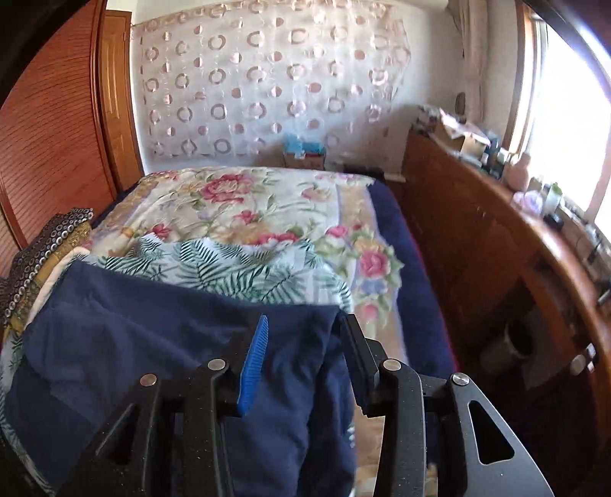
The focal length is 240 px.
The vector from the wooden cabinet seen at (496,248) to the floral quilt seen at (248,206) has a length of 1124mm.
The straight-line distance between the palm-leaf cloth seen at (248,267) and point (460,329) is 1217mm.
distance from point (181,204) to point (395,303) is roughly 944mm
